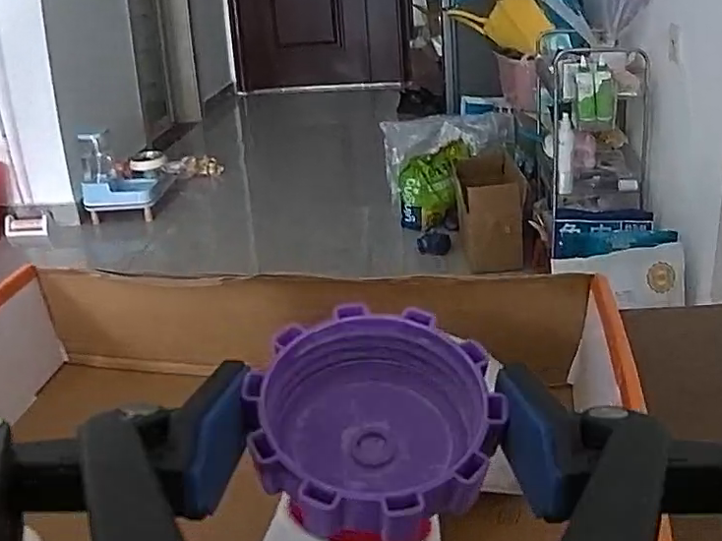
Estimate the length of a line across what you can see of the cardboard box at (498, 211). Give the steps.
Actual span: about 18.8 cm
Edges: (459, 215), (523, 209)
Apparent span = sqrt((523 - 459)^2 + (215 - 209)^2) = 64 px
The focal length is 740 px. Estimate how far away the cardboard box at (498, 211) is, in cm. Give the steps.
Depth = focal length * actual span / apparent span = 740 * 18.8 / 64 = 217.4 cm
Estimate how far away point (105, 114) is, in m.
2.976
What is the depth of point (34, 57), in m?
2.463
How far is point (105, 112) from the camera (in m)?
2.977
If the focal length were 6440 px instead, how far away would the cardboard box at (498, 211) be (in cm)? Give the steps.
Depth = focal length * actual span / apparent span = 6440 * 18.8 / 64 = 1891.8 cm
